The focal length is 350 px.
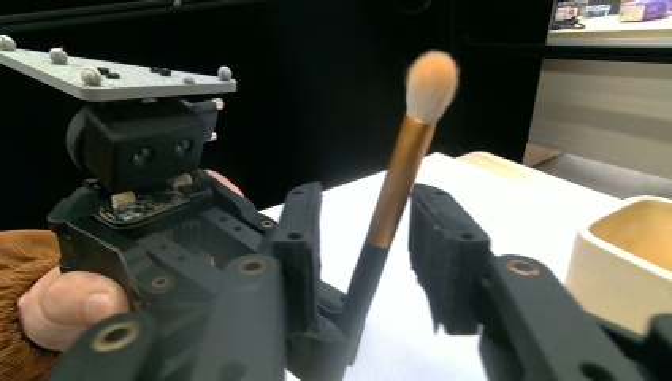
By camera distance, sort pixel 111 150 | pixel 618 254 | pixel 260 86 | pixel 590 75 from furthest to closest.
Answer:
1. pixel 590 75
2. pixel 260 86
3. pixel 618 254
4. pixel 111 150

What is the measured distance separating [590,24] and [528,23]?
51.1 centimetres

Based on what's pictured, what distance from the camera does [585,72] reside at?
4.389 feet

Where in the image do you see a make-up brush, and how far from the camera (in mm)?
(401, 183), 85 mm

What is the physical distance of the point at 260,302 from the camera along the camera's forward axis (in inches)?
2.33

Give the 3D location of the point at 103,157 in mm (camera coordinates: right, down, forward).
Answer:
(-89, -12, 131)

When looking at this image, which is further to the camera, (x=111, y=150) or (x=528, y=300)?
(x=111, y=150)

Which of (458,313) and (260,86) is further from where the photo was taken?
(260,86)

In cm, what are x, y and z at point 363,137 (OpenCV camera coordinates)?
(12.0, -21.8, 145.4)

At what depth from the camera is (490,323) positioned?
68mm

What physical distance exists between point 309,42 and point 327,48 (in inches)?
2.86

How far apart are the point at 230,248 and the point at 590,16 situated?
207.5 cm

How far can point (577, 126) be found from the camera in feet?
4.680

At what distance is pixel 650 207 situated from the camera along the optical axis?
23.7 cm

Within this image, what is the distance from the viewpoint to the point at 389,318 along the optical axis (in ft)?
1.031

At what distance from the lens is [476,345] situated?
27.7 cm

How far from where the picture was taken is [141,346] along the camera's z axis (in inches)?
2.07

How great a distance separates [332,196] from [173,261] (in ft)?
1.369
